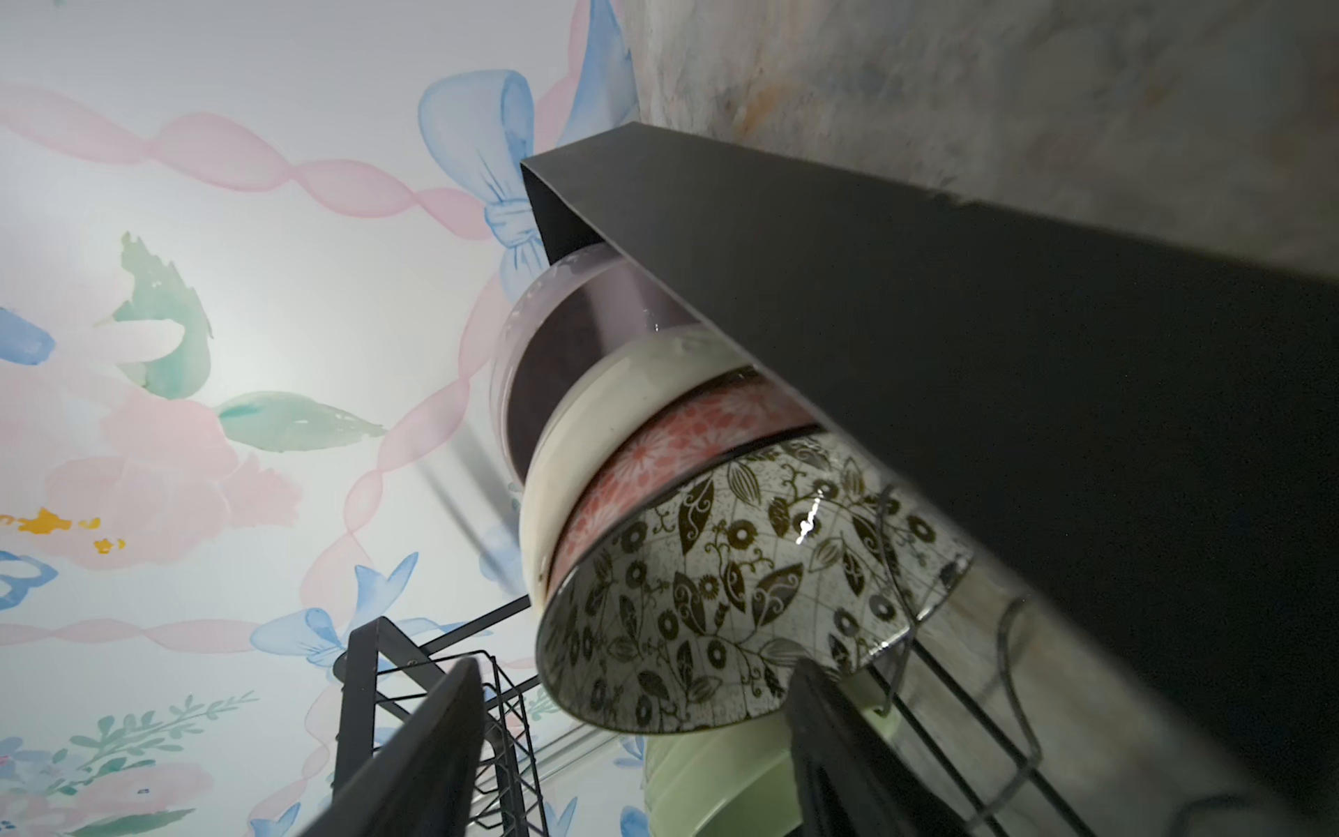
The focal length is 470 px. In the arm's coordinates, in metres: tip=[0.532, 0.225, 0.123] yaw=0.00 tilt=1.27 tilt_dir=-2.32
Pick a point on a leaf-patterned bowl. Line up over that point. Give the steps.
Leaf-patterned bowl: at (727, 585)
Spot straight below the gripper: (1058, 468)
Error right in the image ≈ -0.006 m
Error up in the image ≈ -0.063 m
Image right, in the arm's axes = (cos(yaw), sin(yaw)) = (cos(0.00), sin(0.00)) = (1.000, 0.000)
Image up, in the arm's axes = (-sin(yaw), cos(yaw)) = (0.000, 1.000)
Move = error right · image right + error up · image up = -0.006 · (1.000, 0.000) + (-0.063) · (0.000, 1.000) = (-0.006, -0.063) m
Goal = tip + move = (0.532, 0.225) + (-0.006, -0.063) = (0.526, 0.162) m
Distance to move = √((-0.006)² + (-0.063)²) = 0.063 m
Lined up already (within 0.02 m)? 0.063 ≥ 0.02, so no
